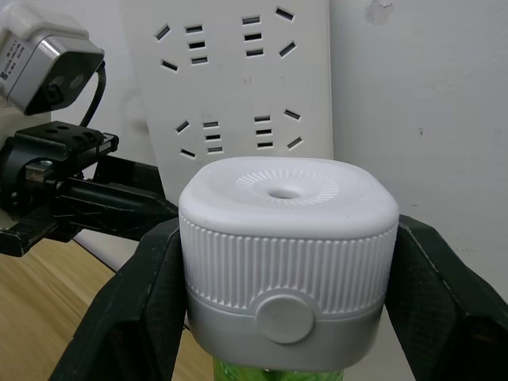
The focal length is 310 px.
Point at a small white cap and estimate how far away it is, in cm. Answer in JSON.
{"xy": [288, 237], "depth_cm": 6.5}
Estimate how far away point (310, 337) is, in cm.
7.2
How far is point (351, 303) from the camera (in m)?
0.071
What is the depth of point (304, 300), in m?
0.069
